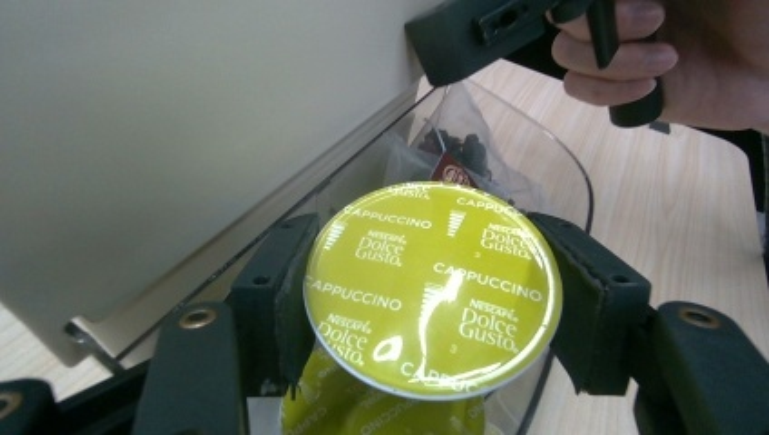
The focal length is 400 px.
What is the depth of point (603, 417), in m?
0.200
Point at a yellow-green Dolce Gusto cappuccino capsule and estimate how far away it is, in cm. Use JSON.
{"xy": [434, 281], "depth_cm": 8.1}
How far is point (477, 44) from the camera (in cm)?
12.7
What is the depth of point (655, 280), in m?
0.270
